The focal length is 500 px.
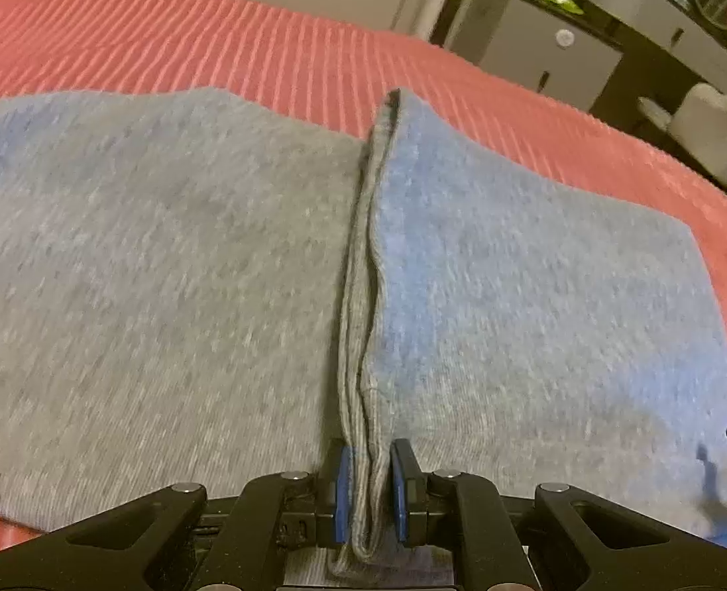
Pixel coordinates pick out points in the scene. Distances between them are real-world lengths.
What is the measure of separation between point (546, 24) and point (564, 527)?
5.479ft

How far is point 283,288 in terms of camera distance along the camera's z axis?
0.711ft

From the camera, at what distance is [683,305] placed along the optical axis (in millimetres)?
303

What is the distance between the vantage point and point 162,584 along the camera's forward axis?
0.065m

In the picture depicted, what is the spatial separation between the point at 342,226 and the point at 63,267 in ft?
0.447

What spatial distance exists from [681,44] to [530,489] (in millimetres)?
1848

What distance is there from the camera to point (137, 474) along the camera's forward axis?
14.8cm

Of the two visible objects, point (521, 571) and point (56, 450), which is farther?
point (56, 450)

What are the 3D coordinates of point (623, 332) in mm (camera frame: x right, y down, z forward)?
(154, 19, 263)

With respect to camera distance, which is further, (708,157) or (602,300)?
(708,157)

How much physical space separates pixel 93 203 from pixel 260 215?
0.085 metres

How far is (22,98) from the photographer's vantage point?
0.225 metres

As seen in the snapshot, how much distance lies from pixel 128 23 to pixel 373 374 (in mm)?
452

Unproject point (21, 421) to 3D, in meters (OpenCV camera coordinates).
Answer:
(-0.124, 0.042, 0.142)

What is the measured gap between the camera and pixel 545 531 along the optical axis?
0.081m

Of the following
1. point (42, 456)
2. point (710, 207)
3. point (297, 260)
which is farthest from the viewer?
point (710, 207)

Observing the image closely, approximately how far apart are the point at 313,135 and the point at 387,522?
219mm

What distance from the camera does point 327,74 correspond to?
1.356 ft

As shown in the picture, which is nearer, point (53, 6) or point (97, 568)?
point (97, 568)

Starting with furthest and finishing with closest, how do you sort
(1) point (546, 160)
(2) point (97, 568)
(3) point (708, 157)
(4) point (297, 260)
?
(3) point (708, 157), (1) point (546, 160), (4) point (297, 260), (2) point (97, 568)

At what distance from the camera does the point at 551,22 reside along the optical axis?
134.1cm

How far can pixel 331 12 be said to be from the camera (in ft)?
5.814

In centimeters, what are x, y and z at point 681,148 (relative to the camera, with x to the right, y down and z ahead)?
(113.1, -55.3, 144.7)
